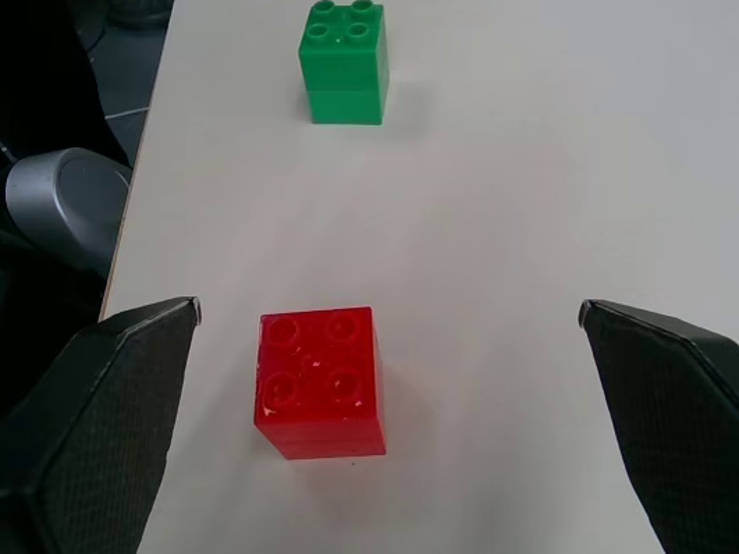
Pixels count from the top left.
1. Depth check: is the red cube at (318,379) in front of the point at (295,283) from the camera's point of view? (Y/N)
Y
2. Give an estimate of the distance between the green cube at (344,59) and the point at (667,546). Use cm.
approximately 18.6 centimetres
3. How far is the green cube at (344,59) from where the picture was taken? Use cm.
approximately 20.9 centimetres
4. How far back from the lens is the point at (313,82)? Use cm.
approximately 21.9 centimetres
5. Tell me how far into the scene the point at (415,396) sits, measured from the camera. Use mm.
approximately 167 millimetres
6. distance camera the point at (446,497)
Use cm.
approximately 15.0 centimetres
